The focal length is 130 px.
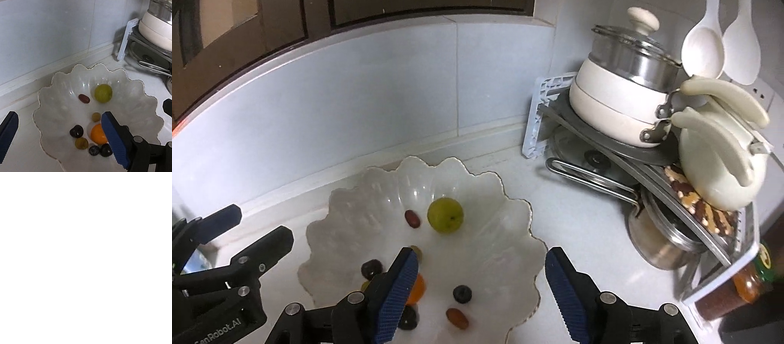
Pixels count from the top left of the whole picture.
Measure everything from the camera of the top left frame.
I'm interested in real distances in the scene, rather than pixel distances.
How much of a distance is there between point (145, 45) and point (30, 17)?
1.134ft

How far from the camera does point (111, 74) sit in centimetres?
35.2

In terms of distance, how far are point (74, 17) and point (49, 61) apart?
132mm

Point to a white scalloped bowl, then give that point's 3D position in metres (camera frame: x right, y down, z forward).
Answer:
[142,96], at (0.151, 0.028, 0.324)

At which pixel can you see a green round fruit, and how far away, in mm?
(103, 93), 317 mm

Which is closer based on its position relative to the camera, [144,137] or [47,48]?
[144,137]

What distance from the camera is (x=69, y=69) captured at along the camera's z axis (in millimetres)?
380

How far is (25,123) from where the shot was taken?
0.896ft

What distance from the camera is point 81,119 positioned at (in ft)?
0.991

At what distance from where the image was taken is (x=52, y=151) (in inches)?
7.61

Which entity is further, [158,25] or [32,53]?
[158,25]

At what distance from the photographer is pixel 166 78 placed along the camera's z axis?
1.505ft

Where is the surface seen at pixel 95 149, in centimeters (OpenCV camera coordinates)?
(2.4, 12.6, 23.8)

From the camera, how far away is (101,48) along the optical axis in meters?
0.460

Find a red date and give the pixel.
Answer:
[84, 98]

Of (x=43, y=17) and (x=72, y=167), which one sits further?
(x=43, y=17)

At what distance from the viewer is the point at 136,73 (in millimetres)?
470

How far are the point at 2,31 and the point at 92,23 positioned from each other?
256 millimetres

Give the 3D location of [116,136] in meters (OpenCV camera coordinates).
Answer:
(0.023, 0.037, 0.089)

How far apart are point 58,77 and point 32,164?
0.205 metres

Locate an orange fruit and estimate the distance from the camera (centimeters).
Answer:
[97, 134], 24.9 centimeters
